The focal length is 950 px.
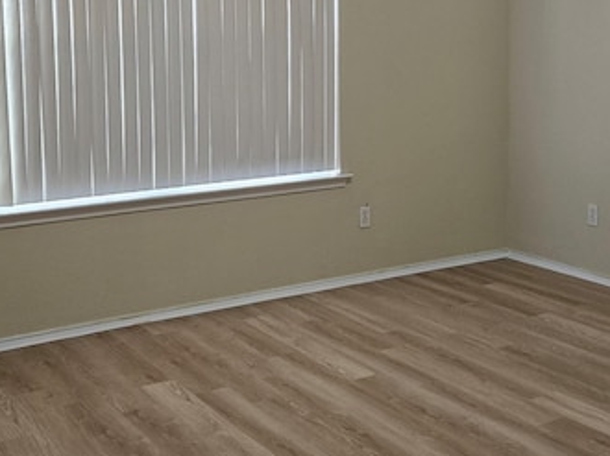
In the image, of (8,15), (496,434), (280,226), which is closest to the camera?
(496,434)

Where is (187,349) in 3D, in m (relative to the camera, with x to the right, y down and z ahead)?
(-0.48, 0.49, 3.95)

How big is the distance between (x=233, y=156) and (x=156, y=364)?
1.11 meters

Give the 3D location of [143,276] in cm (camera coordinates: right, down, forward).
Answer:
(-72, 21, 429)

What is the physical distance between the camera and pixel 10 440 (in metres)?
3.17

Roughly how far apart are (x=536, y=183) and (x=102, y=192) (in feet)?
7.80

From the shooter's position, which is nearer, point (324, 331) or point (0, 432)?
point (0, 432)

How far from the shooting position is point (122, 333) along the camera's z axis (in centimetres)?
416

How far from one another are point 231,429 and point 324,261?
1.69m

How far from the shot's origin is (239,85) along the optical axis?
173 inches

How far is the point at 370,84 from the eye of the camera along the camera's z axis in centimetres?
474

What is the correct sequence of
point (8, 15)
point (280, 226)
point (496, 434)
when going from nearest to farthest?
point (496, 434)
point (8, 15)
point (280, 226)

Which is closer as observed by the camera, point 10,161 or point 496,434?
point 496,434

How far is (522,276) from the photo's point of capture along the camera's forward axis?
4.97 metres

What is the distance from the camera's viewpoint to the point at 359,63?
4.69 meters

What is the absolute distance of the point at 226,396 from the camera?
348 cm

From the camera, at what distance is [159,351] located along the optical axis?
393 centimetres

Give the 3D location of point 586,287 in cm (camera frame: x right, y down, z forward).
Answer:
(142, 30, 475)

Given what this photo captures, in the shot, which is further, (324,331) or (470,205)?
(470,205)

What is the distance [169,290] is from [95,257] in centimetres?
39

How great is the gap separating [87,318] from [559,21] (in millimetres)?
2790

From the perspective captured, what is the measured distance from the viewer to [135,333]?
4158mm

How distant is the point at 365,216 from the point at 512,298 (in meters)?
0.85
